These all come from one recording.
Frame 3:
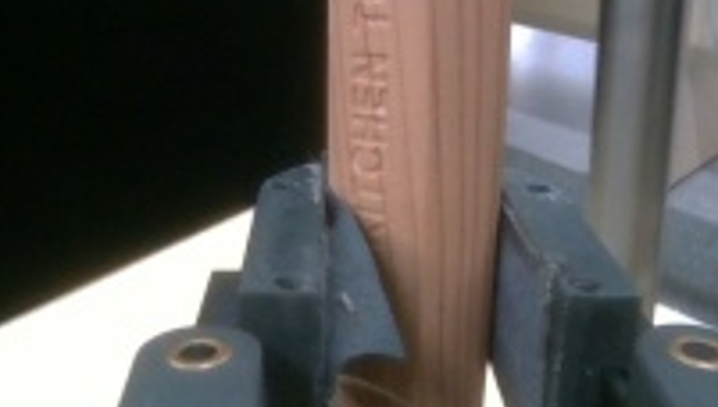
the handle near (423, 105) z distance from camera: 88 mm
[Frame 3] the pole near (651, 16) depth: 158 mm
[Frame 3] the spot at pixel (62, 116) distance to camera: 1134 mm
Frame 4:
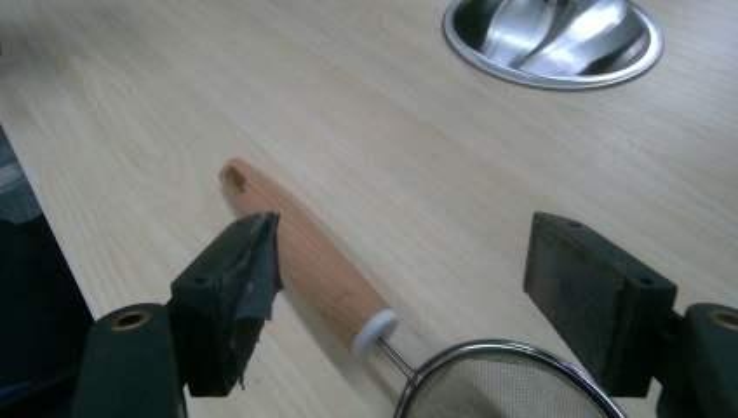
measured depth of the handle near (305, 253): 151 mm
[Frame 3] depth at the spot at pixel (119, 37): 1150 mm
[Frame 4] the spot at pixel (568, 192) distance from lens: 187 mm
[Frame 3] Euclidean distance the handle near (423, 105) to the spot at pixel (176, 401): 43 mm
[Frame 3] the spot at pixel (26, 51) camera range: 1073 mm
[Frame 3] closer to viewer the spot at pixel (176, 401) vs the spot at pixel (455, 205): the spot at pixel (176, 401)
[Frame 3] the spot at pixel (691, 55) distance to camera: 1627 mm
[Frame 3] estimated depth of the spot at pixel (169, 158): 1263 mm
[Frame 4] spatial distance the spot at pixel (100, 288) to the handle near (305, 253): 102 mm
